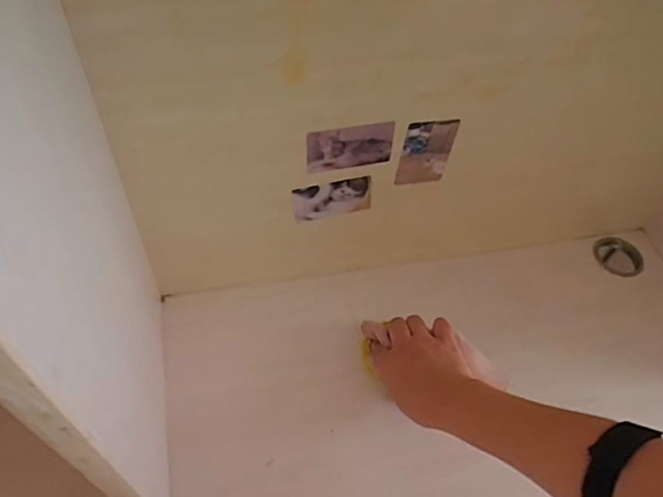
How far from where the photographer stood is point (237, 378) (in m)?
0.60

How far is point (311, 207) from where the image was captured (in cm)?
57.2

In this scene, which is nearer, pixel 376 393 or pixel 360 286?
pixel 376 393

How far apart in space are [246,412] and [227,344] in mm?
86

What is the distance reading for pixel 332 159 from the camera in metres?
0.53

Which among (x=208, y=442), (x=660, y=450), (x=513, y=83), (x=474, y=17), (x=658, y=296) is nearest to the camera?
(x=660, y=450)

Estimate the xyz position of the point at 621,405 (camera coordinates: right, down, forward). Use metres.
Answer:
(0.331, 0.179, 0.613)

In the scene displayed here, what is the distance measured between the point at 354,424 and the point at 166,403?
200mm

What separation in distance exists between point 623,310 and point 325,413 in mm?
405

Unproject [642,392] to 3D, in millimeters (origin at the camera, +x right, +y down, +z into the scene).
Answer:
(361, 167, 625)

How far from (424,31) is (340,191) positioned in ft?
0.62

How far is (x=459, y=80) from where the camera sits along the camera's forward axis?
1.574ft

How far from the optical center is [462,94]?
49.4 cm

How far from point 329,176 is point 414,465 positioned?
308 millimetres

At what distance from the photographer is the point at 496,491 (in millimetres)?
538

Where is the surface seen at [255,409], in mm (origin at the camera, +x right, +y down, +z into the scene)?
(-81, 173, 580)

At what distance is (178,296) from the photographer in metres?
0.66

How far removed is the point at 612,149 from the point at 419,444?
1.406 feet

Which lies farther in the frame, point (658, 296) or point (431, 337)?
point (658, 296)

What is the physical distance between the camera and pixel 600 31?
46.7 cm

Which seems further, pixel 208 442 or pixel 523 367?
pixel 523 367

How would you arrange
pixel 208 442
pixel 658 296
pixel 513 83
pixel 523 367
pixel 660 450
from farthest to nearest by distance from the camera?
1. pixel 658 296
2. pixel 523 367
3. pixel 208 442
4. pixel 513 83
5. pixel 660 450

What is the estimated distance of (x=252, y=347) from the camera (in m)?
0.62
